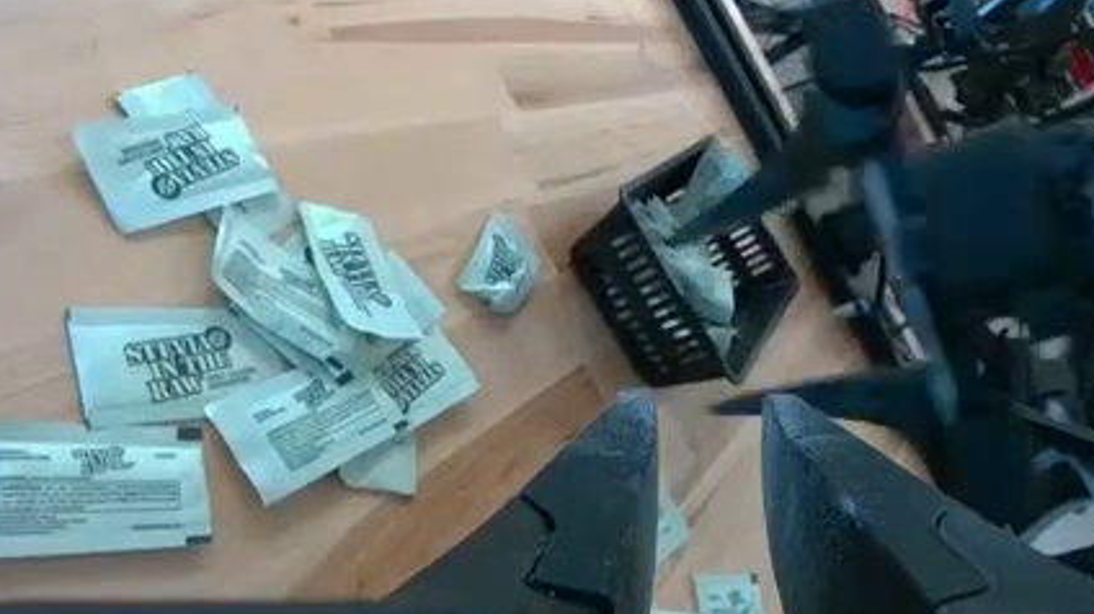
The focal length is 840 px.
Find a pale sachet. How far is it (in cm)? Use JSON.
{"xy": [50, 488], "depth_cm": 20.8}
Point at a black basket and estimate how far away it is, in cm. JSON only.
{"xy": [656, 326], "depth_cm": 43.0}
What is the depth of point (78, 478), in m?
0.214
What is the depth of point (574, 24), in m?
0.570
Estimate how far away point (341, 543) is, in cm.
26.6
